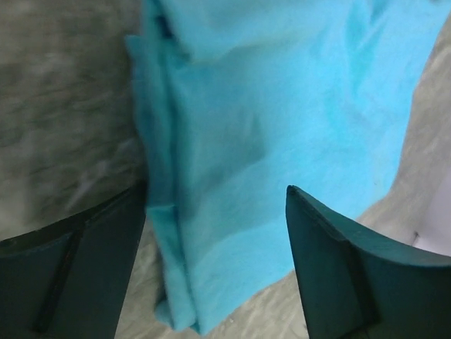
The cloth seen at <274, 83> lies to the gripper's right.
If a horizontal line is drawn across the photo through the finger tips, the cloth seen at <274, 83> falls above it.
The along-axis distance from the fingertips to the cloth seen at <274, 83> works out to 1.7 inches.
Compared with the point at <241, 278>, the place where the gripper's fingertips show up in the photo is higher.
